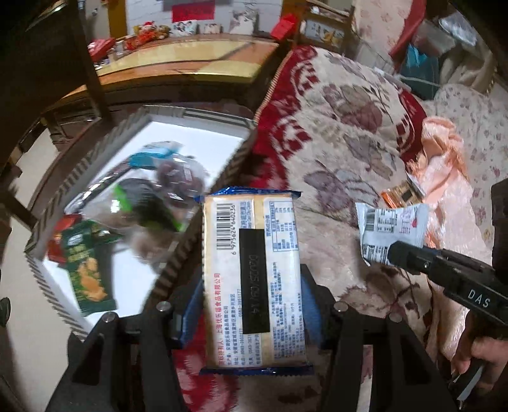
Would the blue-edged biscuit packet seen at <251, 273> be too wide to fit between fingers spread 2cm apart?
yes
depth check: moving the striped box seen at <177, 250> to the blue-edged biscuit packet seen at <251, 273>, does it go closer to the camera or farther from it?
closer
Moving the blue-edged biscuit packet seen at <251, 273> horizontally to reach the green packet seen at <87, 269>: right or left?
left
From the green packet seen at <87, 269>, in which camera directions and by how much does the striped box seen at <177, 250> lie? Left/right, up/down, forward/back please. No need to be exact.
10cm right / 2cm up / 1cm forward
